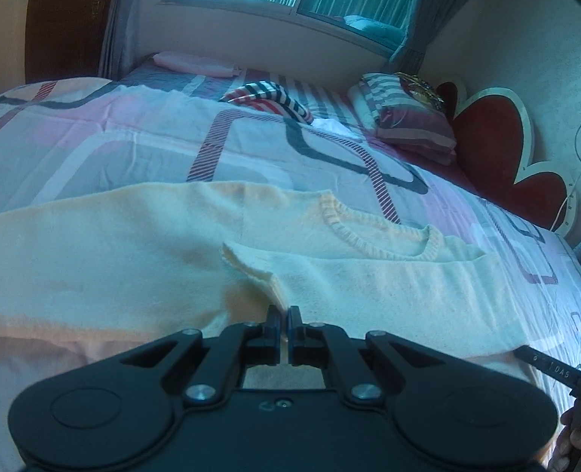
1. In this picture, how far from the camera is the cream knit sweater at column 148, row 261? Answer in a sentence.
Along the camera's viewing axis, the cream knit sweater at column 148, row 261 is 18.8 centimeters out.
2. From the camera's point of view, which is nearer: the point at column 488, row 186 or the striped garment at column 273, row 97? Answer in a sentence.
From the camera's viewpoint, the closer of the point at column 488, row 186 and the striped garment at column 273, row 97 is the striped garment at column 273, row 97.
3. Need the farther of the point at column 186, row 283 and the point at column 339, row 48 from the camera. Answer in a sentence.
Of the point at column 186, row 283 and the point at column 339, row 48, the one sitting further away is the point at column 339, row 48.
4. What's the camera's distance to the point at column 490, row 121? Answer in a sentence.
The depth of the point at column 490, row 121 is 121.7 centimeters.
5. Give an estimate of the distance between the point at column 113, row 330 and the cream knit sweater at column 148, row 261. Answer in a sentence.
distance from the point at column 113, row 330 to the cream knit sweater at column 148, row 261 is roughly 6.1 centimeters
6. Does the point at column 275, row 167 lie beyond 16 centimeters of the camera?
yes
